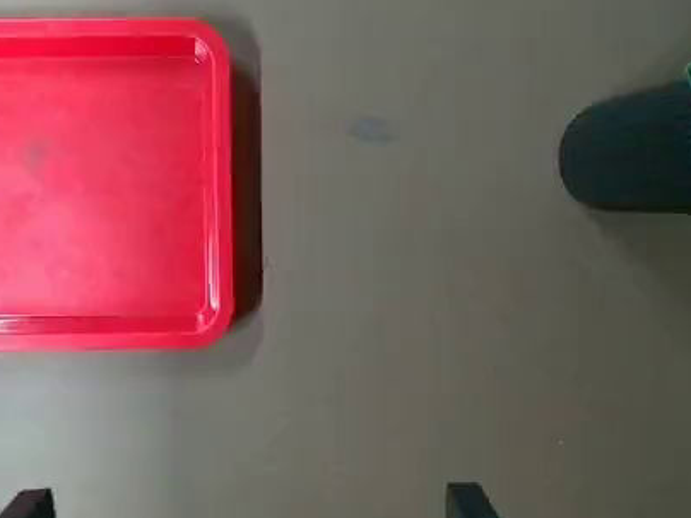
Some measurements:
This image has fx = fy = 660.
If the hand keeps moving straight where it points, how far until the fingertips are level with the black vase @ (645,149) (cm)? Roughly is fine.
29 cm
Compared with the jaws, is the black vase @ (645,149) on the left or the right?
Right
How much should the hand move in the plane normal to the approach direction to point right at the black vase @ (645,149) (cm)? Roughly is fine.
24 cm right and 9 cm up
